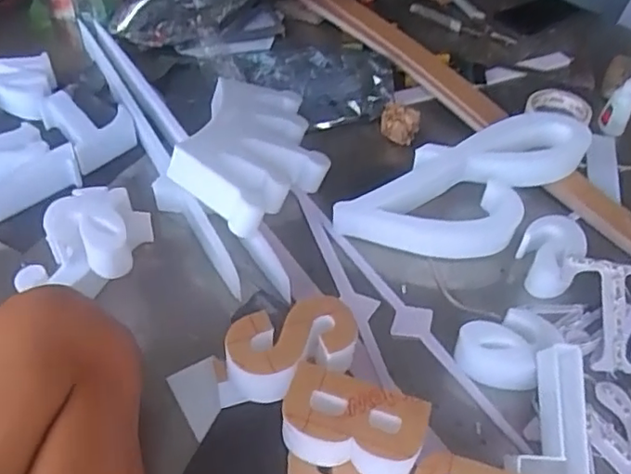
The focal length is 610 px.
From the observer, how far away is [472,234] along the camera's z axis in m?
0.685

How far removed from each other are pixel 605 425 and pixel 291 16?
81.7cm

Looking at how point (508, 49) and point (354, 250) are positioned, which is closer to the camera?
point (354, 250)

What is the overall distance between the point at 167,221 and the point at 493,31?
0.687 m

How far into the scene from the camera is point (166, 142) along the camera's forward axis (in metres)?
0.811

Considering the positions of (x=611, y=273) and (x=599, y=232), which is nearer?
(x=611, y=273)

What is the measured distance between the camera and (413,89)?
92.4cm

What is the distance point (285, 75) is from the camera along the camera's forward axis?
93.6 cm

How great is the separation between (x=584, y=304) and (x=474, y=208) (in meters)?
0.174

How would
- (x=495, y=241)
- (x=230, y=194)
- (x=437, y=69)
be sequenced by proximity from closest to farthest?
1. (x=230, y=194)
2. (x=495, y=241)
3. (x=437, y=69)

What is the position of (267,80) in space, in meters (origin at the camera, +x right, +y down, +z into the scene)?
(-0.073, -0.238, 0.926)

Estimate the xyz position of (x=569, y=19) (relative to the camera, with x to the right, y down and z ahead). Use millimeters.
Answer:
(454, -388, 1087)

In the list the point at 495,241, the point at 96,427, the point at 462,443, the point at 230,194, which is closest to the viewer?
the point at 96,427

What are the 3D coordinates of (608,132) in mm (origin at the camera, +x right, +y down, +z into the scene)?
(420, -150, 871)

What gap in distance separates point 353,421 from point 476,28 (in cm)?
84.4

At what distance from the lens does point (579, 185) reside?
764 mm

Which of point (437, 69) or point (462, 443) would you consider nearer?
point (462, 443)

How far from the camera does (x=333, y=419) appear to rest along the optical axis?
1.509 ft

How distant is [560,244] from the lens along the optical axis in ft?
2.180

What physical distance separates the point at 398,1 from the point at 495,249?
0.641m

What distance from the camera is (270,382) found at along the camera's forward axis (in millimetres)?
491

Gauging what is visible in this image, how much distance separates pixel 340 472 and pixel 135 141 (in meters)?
0.521

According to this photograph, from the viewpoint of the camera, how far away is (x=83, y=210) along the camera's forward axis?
605 mm
